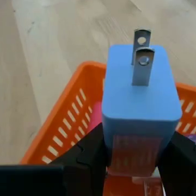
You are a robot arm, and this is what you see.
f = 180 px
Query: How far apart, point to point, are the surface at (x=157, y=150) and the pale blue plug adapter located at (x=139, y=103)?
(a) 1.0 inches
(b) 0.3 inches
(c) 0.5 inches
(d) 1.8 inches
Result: a
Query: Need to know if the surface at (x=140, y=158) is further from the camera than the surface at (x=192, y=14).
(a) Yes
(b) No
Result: b
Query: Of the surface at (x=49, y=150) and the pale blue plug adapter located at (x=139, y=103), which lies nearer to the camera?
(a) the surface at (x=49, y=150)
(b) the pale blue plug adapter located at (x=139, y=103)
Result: b
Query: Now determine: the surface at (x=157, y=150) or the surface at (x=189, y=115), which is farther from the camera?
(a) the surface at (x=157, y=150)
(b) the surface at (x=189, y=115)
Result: b
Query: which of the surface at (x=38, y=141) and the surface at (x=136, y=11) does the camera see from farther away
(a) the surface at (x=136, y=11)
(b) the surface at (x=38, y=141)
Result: a
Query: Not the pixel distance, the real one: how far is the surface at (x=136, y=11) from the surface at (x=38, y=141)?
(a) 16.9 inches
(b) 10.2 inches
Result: b
